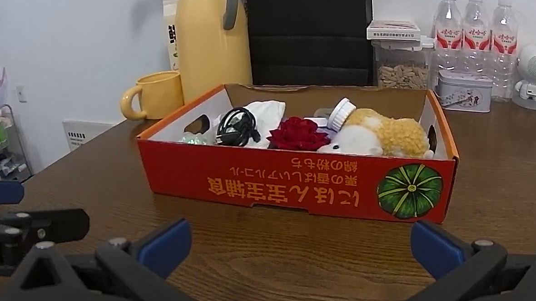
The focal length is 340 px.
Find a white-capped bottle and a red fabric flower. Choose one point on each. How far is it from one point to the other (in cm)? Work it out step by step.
White-capped bottle: at (340, 114), depth ≈ 38.3 cm
Red fabric flower: at (298, 134), depth ≈ 35.1 cm
Gap in the image plane ≈ 5.3 cm
Depth gap = 38.3 − 35.1 = 3.2 cm
Straight-line distance = √(gap in the image plane² + depth gap²) = √(5.3² + 3.2²) = 6.2 cm
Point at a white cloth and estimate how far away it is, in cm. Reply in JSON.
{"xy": [268, 111], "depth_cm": 42.9}
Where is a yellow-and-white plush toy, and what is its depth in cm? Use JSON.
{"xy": [386, 134], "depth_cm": 35.9}
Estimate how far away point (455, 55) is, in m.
0.636
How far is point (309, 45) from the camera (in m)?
0.662
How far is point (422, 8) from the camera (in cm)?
66.6
